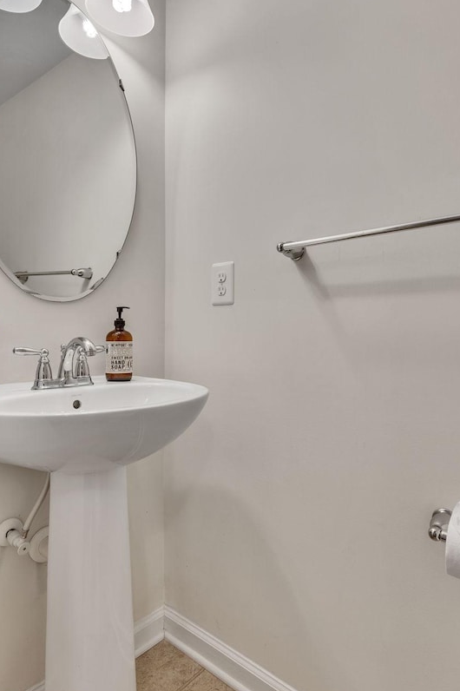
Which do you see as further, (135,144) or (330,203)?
(135,144)

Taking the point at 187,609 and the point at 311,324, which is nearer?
the point at 311,324

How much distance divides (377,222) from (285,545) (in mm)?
816

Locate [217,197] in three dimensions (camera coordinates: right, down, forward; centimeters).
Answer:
(-4, -44, 128)

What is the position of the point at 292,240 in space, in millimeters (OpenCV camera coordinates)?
(159, -266, 1106)

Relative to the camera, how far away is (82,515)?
90 cm

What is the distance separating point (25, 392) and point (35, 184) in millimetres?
536

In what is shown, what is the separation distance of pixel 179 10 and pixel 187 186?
23.4 inches

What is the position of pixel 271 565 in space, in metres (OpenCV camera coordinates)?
(0.11, 0.57, 1.17)

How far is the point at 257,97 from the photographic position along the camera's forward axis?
118 centimetres

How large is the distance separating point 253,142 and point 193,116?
30 cm

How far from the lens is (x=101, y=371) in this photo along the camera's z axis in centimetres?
127

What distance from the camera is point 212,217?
1294mm

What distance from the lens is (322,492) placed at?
1.07 meters

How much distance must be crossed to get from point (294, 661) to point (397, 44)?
145 cm

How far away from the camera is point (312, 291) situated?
1.07m

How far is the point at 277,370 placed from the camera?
115 cm

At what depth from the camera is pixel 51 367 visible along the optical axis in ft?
3.68

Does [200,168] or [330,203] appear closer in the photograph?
[330,203]

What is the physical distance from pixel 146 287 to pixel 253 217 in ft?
1.38

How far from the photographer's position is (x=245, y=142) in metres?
1.20
